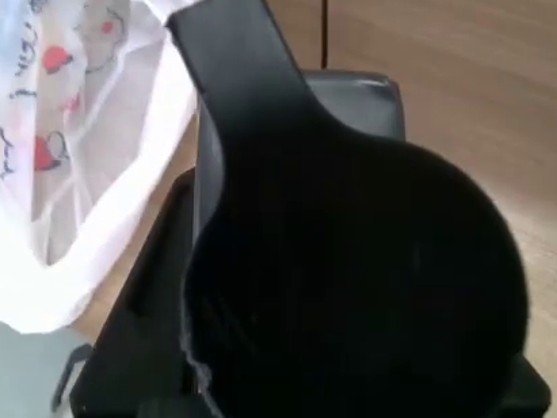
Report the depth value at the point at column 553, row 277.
33.9 cm
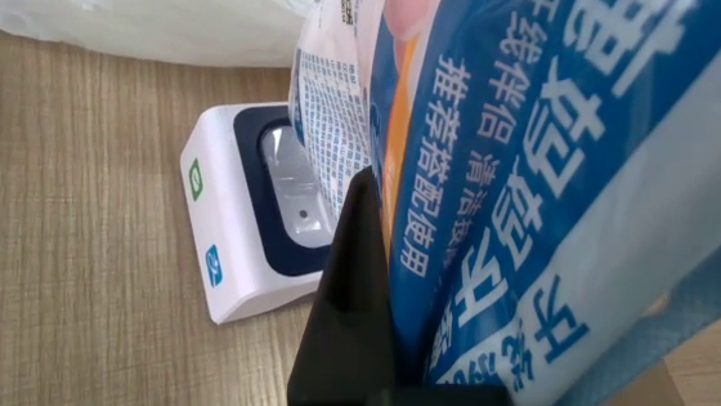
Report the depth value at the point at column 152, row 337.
19.4 cm
